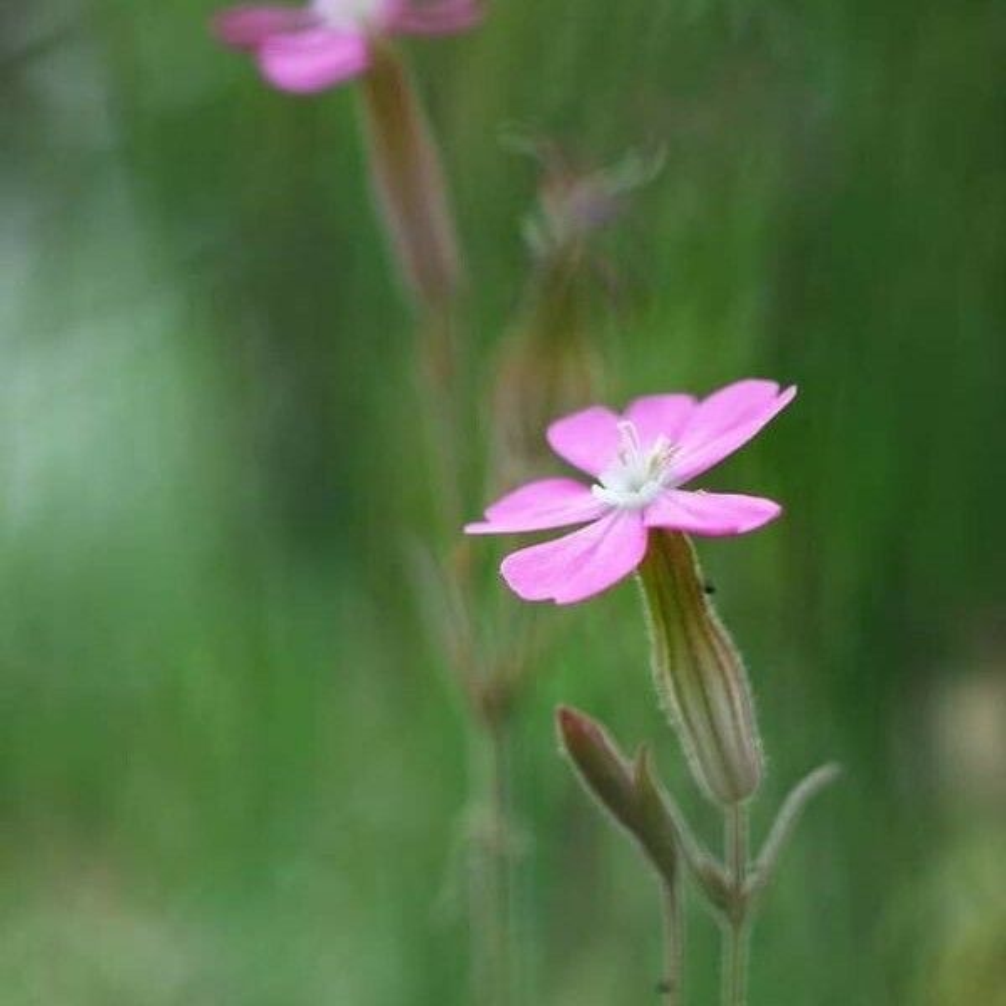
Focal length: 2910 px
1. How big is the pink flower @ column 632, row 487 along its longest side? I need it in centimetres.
1.7 cm
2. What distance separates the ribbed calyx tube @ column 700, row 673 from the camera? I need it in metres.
0.146 m
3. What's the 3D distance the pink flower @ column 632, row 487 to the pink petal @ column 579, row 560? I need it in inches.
0.4 in
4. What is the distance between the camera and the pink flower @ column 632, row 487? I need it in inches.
5.9 in
